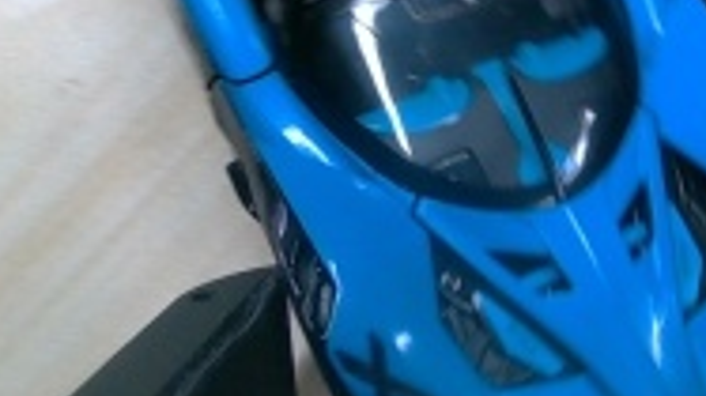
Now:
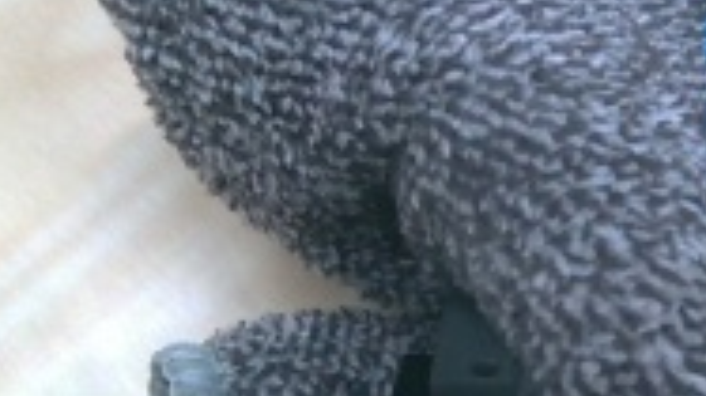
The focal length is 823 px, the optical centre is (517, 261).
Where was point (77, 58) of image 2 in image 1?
out of view
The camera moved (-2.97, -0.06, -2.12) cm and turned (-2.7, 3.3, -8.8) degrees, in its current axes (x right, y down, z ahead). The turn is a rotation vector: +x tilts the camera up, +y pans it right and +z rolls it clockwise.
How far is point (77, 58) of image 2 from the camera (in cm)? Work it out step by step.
Same point in image 1: out of view, so can't triangulate
Depth ≈ 13.0 cm
